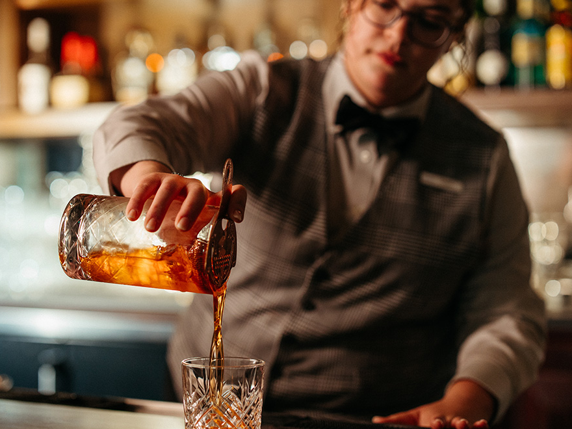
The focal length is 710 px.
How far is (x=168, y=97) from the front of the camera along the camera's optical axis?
3.79ft

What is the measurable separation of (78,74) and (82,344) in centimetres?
116

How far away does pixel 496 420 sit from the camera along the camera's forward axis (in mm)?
1145

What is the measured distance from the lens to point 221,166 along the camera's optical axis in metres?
1.30

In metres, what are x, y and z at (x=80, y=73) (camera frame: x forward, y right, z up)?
(2.85, -0.84, 0.58)

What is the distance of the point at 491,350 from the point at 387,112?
0.49 m

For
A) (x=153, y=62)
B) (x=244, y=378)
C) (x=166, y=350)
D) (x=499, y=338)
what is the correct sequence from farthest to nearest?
(x=153, y=62) → (x=166, y=350) → (x=499, y=338) → (x=244, y=378)

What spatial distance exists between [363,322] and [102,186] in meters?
0.57

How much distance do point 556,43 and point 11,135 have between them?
212cm

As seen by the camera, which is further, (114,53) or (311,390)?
(114,53)

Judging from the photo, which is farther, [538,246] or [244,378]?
[538,246]

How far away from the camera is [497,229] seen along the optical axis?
1.38 meters

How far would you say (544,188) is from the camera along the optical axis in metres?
2.69

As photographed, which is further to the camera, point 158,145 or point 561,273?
point 561,273

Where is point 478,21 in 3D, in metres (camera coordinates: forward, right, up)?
(2.52, 0.68, 0.68)

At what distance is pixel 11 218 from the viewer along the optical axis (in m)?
2.68

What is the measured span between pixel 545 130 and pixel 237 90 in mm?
1740

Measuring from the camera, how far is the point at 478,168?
4.56 ft

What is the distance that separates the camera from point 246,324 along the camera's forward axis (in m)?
1.34

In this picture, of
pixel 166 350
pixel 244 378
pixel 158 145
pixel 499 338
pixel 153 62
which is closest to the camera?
pixel 244 378

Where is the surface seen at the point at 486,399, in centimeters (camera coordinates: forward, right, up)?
(110, 31, -28)

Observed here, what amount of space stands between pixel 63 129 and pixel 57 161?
45cm

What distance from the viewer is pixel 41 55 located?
2.91 m
